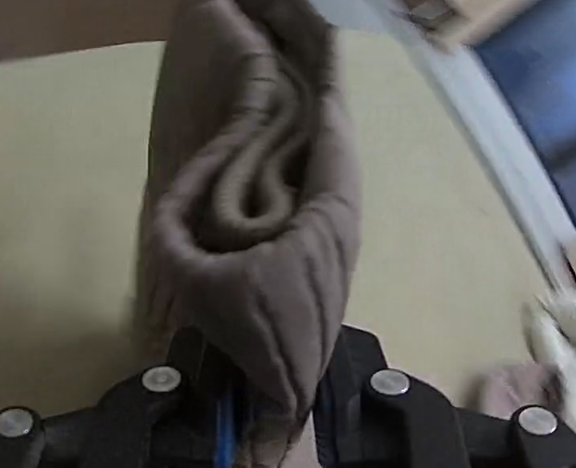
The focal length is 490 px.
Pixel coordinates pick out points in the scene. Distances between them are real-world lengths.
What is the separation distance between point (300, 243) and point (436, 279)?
2.289ft

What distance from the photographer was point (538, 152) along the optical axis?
2.81m

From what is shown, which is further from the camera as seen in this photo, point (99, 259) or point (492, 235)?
point (492, 235)

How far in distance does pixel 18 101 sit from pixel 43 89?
0.085ft

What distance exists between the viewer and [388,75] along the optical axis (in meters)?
1.08

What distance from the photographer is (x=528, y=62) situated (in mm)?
2653

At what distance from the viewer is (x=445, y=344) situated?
25.66 inches

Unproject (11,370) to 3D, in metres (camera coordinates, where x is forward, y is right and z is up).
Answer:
(0.213, -0.137, -0.074)

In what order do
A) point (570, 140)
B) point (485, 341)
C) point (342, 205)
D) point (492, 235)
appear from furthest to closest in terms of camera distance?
1. point (570, 140)
2. point (492, 235)
3. point (485, 341)
4. point (342, 205)

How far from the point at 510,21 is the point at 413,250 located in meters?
2.59

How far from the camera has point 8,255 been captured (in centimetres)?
23.5

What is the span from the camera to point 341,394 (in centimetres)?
8.1

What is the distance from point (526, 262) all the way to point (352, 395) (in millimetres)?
1515

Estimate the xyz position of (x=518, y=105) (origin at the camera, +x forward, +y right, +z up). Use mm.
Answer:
(2766, 1460, 762)

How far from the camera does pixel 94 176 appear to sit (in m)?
0.30

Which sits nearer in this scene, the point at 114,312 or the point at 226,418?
the point at 226,418

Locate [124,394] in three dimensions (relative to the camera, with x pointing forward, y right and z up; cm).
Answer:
(7.5, -2.6, -2.7)

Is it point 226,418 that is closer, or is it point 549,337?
point 226,418

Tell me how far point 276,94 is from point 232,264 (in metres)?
0.03

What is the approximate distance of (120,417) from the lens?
70 mm

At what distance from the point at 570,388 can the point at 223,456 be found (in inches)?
44.23

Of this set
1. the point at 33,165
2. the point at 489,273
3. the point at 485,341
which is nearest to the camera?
the point at 33,165

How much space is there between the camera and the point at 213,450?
69mm
